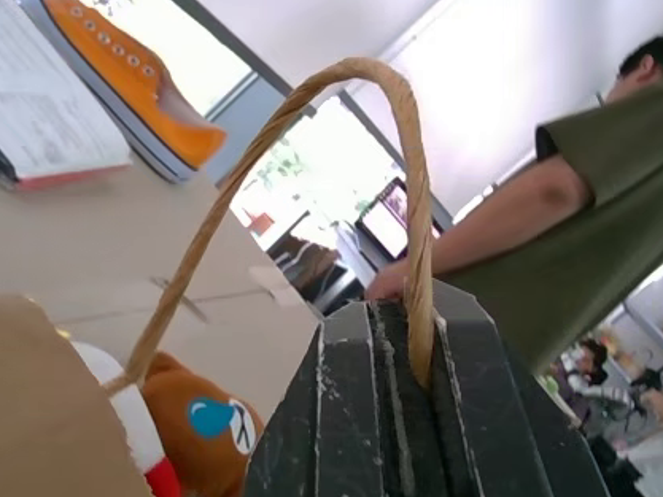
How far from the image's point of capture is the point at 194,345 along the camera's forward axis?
0.477m

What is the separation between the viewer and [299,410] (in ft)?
0.221

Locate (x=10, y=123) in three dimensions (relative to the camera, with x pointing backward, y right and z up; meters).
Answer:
(-0.442, -0.224, 0.088)

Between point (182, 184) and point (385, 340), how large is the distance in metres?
0.674

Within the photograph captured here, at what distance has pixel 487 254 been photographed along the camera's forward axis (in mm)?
1030

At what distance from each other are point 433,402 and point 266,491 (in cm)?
2.0

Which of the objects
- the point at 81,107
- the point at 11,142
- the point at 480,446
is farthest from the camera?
the point at 81,107

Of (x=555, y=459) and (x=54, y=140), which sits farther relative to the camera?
(x=54, y=140)

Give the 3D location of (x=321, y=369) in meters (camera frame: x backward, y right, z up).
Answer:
(-0.071, -0.001, -0.014)

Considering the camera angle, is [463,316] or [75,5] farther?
[75,5]

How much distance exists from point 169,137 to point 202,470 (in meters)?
0.440

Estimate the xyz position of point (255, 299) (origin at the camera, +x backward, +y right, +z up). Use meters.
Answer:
(-0.652, -0.079, -0.053)

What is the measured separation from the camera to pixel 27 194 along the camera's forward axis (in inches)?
17.42

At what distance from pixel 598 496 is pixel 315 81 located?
9.4 cm

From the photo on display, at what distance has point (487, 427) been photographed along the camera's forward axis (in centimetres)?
6.1

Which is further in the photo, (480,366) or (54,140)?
(54,140)

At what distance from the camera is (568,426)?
6.3 cm

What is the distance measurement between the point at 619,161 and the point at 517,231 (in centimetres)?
18.5

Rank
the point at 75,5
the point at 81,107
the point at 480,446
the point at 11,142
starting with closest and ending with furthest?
the point at 480,446, the point at 11,142, the point at 81,107, the point at 75,5

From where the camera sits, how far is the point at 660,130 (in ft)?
3.228

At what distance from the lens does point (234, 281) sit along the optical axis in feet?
2.084

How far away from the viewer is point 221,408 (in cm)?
34.2

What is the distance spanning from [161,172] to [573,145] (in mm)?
640
